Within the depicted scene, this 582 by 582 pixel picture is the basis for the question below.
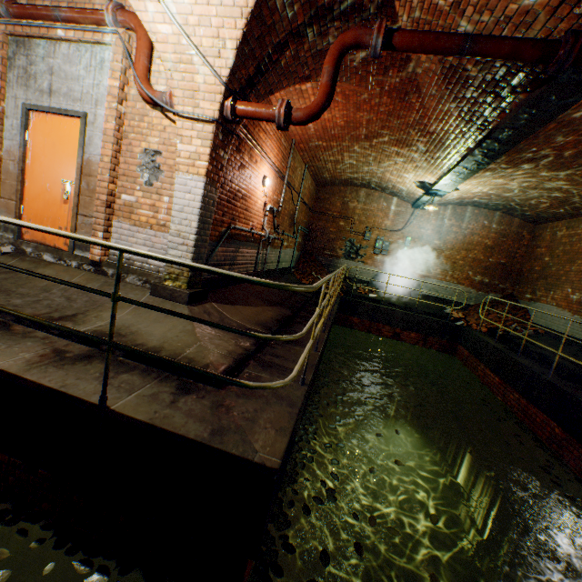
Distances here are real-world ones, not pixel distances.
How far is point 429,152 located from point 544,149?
227cm

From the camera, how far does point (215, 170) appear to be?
4.27m

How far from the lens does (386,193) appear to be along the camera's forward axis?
42.3 feet

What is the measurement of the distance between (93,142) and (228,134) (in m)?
2.19

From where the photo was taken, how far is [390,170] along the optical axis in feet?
32.3

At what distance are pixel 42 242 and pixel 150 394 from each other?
4.18 metres

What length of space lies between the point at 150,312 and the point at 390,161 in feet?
27.3

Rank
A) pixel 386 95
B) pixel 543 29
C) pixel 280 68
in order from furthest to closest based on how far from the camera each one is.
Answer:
pixel 386 95 → pixel 280 68 → pixel 543 29

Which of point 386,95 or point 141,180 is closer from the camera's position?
point 141,180

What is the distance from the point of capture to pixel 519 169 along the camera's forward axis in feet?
24.5

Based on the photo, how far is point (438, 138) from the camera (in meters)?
6.55

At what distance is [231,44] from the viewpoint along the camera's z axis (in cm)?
346

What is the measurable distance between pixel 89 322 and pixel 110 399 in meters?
1.62

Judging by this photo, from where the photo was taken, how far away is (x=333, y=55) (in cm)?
358

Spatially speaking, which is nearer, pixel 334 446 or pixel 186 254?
pixel 186 254

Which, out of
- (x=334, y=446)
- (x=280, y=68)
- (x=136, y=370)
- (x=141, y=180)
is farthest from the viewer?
(x=334, y=446)

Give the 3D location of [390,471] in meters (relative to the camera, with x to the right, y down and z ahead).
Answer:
(3.32, 6.02, 9.71)

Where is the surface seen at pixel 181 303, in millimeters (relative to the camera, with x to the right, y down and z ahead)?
(-1618, 181, 4297)

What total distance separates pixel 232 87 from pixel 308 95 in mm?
2794

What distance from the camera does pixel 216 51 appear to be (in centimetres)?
354

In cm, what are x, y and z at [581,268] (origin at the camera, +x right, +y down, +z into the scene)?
(898, -69, 899)

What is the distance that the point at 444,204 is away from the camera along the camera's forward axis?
12219mm

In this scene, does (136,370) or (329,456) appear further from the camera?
(329,456)
